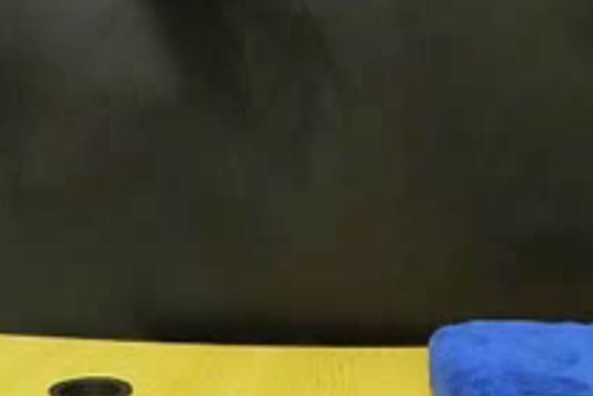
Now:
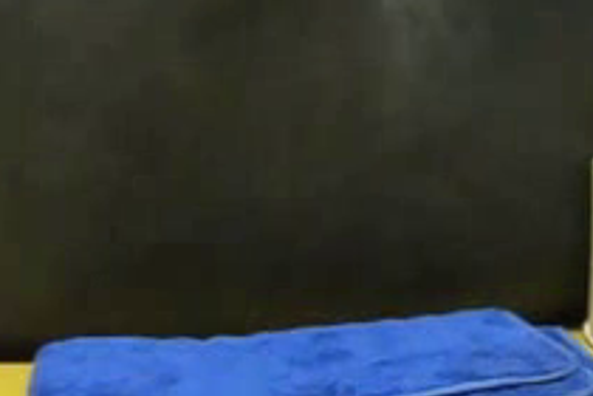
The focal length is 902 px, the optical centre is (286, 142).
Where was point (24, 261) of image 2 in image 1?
[419, 248]
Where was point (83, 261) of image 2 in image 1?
[477, 250]
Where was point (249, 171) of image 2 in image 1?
out of view
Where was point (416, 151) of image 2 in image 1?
out of view
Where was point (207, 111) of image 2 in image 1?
out of view
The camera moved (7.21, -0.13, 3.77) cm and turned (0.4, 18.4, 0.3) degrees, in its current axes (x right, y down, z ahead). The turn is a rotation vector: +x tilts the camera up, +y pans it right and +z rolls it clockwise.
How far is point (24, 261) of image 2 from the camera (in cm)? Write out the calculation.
In image 1: (419, 248)
Lens distortion: too large to triangulate
Estimated depth ≈ 61.9 cm
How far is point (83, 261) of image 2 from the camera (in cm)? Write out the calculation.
In image 1: (477, 250)
Lens distortion: too large to triangulate
Estimated depth ≈ 62.4 cm
